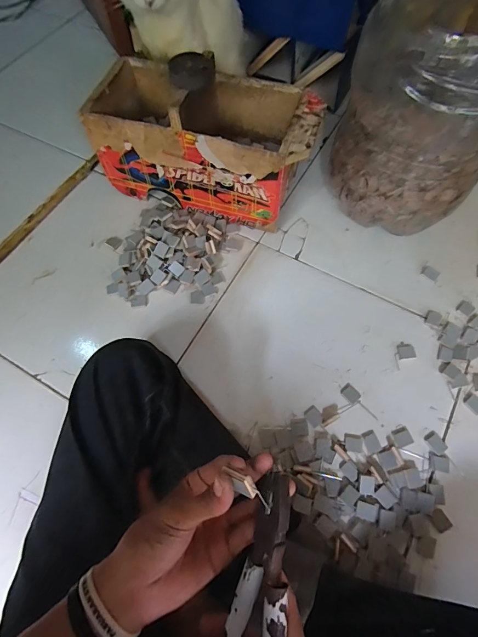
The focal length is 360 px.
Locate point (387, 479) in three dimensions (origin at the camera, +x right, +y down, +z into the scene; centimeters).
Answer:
(20.3, 22.0, 49.8)

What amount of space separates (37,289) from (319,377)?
1.638 feet

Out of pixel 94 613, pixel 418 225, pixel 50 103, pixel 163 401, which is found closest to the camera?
pixel 94 613

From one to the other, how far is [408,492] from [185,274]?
1.531 ft

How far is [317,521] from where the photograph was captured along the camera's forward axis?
0.474 metres

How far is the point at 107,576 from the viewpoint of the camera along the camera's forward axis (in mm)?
276

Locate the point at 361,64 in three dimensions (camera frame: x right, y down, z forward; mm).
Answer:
(165, -342, 492)

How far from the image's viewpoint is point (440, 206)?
0.575 m

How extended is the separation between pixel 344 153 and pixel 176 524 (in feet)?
1.862

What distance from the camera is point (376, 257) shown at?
649 millimetres

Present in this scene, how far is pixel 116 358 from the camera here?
0.456 meters

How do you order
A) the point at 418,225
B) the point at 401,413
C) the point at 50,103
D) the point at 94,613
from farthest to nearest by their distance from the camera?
the point at 50,103
the point at 418,225
the point at 401,413
the point at 94,613

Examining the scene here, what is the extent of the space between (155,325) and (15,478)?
0.962 ft

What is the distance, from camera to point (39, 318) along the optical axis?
1.997ft

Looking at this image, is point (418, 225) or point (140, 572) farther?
point (418, 225)

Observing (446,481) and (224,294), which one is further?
(224,294)

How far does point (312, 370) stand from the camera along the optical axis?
56.8 cm

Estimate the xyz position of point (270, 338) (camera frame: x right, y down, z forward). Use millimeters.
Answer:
(51, 33, 592)

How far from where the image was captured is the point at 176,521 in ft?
0.897

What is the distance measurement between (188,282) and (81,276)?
18.9cm

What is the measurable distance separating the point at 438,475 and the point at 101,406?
0.455 meters

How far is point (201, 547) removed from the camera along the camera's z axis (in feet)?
0.973

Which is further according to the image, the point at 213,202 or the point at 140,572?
the point at 213,202
